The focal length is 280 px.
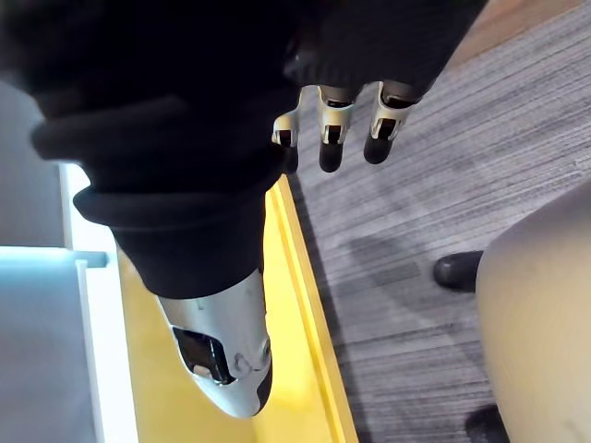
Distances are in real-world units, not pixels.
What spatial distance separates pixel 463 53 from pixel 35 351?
4.168 ft

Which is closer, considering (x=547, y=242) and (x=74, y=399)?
(x=547, y=242)

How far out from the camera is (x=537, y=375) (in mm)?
118

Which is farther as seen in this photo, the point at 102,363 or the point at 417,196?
the point at 102,363

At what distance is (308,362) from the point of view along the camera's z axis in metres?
0.427

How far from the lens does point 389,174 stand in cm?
60.9

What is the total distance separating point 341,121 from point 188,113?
5.12 inches

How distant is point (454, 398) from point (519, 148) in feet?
1.540

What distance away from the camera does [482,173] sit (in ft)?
1.745

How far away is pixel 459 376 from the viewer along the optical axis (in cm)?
50.7

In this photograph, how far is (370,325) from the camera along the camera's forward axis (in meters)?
0.586

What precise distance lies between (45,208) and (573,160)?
132.5 cm

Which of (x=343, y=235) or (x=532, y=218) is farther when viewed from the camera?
(x=343, y=235)

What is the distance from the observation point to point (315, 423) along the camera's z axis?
40.9cm

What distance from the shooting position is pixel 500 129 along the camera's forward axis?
52.8 cm

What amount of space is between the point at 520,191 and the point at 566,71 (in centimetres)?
23.2

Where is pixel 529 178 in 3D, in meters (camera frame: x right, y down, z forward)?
(0.430, -0.094, 0.498)

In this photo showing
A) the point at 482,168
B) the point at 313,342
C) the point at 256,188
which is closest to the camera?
the point at 256,188

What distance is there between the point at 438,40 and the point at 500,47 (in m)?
0.678

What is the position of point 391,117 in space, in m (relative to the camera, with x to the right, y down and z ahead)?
(0.051, -0.057, 0.140)

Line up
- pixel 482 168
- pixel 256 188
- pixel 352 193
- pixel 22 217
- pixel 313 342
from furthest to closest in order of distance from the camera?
1. pixel 22 217
2. pixel 352 193
3. pixel 482 168
4. pixel 313 342
5. pixel 256 188

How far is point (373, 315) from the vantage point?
1.921ft

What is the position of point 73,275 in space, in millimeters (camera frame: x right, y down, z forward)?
(-716, 148, 939)
